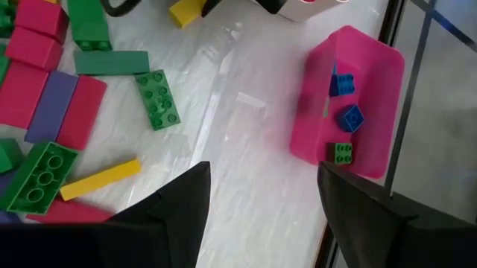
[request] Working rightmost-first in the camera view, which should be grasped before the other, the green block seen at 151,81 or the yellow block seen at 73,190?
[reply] the green block
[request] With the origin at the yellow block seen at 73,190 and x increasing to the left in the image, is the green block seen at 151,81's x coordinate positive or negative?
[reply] negative
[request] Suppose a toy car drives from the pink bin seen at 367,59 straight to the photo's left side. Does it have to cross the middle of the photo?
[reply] yes
